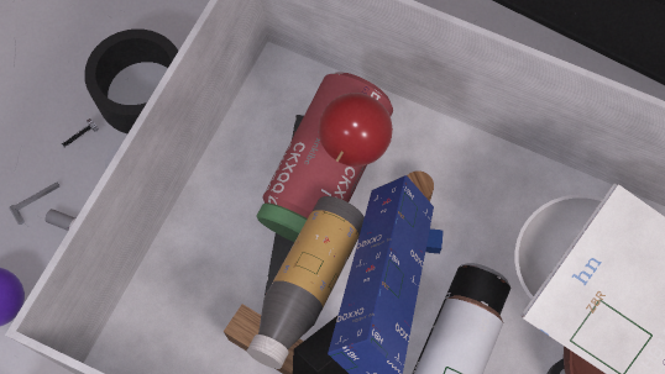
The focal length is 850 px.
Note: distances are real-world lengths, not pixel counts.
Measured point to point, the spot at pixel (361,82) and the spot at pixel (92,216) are 10.2 inches apart.
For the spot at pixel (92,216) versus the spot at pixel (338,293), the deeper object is the spot at pixel (338,293).
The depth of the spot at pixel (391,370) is 24.2 inches.
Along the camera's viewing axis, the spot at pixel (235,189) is 34.1 inches out.
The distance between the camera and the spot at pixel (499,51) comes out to 29.4 inches.
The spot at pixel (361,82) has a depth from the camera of 30.3 inches.
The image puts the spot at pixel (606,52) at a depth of 36.0 inches.
